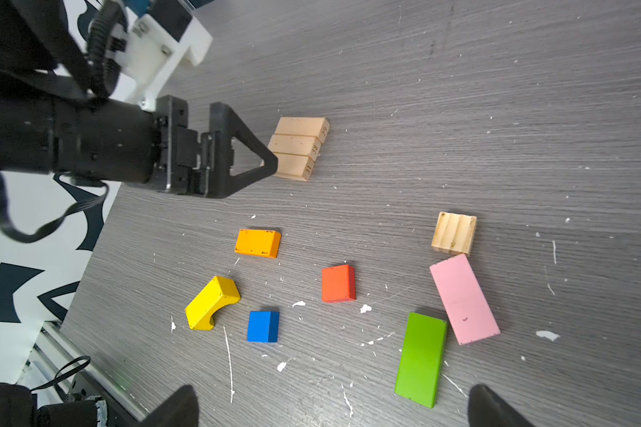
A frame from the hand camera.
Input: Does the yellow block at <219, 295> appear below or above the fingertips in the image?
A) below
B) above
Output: B
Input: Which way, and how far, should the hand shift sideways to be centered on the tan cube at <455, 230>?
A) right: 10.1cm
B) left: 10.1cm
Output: A
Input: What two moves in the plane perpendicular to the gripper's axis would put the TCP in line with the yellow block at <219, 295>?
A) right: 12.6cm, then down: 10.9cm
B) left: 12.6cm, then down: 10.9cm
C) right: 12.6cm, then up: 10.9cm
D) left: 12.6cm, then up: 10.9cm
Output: B
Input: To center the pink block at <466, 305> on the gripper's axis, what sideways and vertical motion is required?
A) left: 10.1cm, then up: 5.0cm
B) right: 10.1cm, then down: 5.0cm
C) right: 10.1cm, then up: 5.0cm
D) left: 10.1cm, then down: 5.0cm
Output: B
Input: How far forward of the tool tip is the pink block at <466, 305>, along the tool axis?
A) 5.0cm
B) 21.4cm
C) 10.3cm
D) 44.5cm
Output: C
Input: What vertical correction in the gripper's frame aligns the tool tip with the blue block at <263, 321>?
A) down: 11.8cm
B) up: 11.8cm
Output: A
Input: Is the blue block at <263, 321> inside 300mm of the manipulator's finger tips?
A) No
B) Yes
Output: B
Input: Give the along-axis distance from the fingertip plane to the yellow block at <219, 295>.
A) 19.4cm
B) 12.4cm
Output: A
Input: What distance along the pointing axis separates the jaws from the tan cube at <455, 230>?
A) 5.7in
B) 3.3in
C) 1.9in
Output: A
